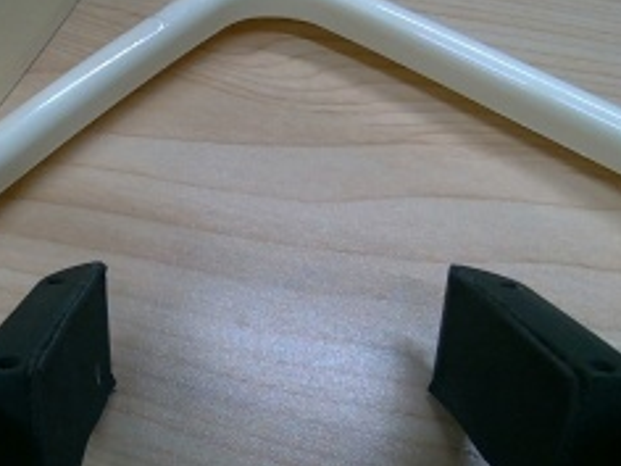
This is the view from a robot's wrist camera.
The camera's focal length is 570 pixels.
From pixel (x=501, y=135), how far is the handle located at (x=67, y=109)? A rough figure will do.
Measured in 3D, the distance from pixel (x=501, y=135) to the handle located at (x=67, y=109) is 10 centimetres.
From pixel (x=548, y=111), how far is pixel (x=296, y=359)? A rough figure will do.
Measured in 3D, the distance from pixel (x=548, y=111) to pixel (x=296, y=359) is 8 centimetres.
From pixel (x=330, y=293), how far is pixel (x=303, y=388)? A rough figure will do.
Measured in 3D, the distance from pixel (x=330, y=293) to pixel (x=303, y=388) is 2 centimetres.
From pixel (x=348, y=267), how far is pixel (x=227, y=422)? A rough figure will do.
Measured in 3D, the distance from pixel (x=348, y=267) to pixel (x=227, y=422) is 4 centimetres.
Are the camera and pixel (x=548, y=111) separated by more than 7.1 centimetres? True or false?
True
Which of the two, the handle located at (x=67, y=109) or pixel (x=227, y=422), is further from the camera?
Of the handle located at (x=67, y=109) and pixel (x=227, y=422), the one sitting further away is the handle located at (x=67, y=109).
